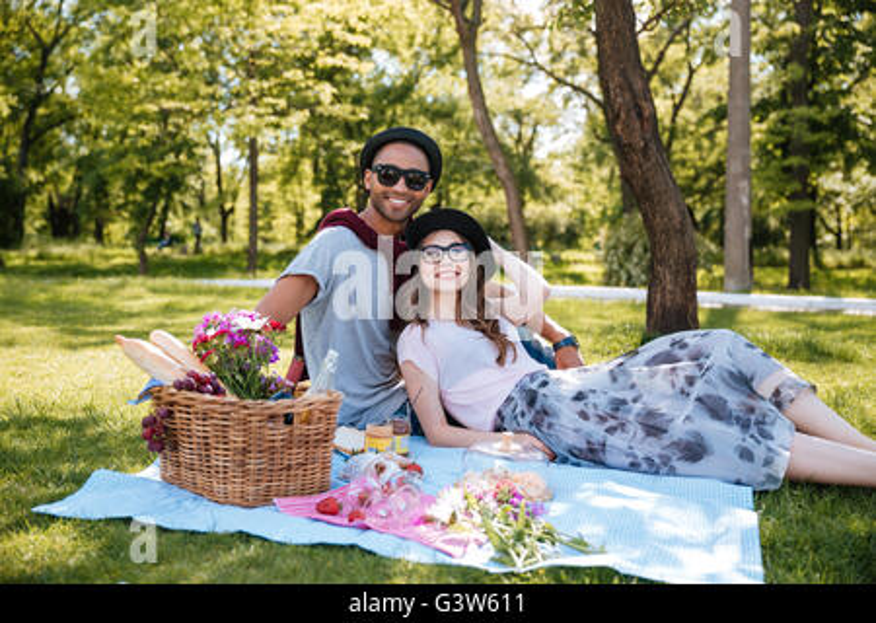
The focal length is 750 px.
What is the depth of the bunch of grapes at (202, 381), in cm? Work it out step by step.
Edge pixels: (173, 383), (226, 392)
Physical size ~ 21.6 cm
Size in the image = sqrt((226 - 173)**2 + (392 - 383)**2) = 54 px
Depth = focal length * physical size / size in the image = 750 * 21.6 / 54 = 300.0 cm
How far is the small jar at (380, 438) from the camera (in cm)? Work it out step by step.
Edge pixels: (364, 438), (393, 438)
Physical size ~ 14.0 cm
Size in the image = 393 - 364 = 29 px
Depth = focal length * physical size / size in the image = 750 * 14.0 / 29 = 362.1 cm
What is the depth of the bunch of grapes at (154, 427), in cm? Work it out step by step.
Edge pixels: (159, 407), (152, 452)
Physical size ~ 18.3 cm
Size in the image = sqrt((159 - 152)**2 + (452 - 407)**2) = 46 px
Depth = focal length * physical size / size in the image = 750 * 18.3 / 46 = 298.4 cm
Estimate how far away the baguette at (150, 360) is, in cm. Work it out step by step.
Edge pixels: (118, 335), (177, 380)
Physical size ~ 31.2 cm
Size in the image = sqrt((177 - 118)**2 + (380 - 335)**2) = 74 px
Depth = focal length * physical size / size in the image = 750 * 31.2 / 74 = 316.2 cm
